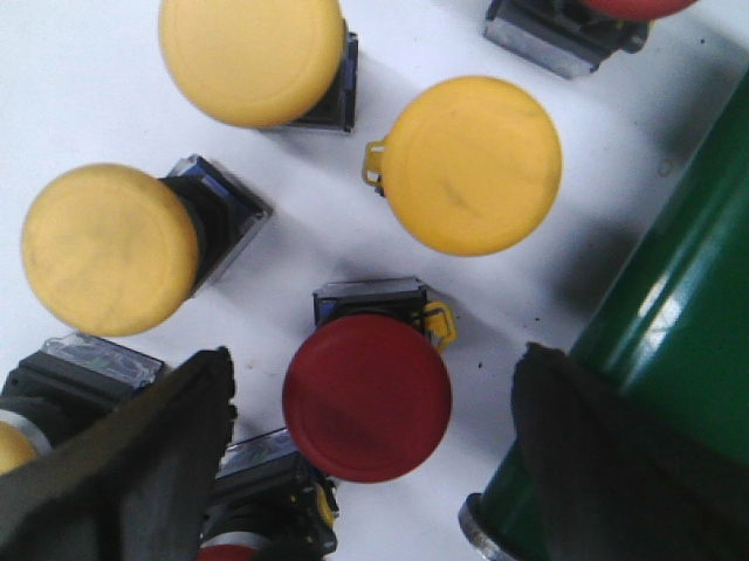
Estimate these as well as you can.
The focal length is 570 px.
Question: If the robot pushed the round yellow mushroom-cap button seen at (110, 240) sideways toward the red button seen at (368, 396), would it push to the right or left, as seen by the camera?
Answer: right

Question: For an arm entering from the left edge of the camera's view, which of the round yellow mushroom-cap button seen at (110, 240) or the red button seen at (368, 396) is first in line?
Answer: the round yellow mushroom-cap button

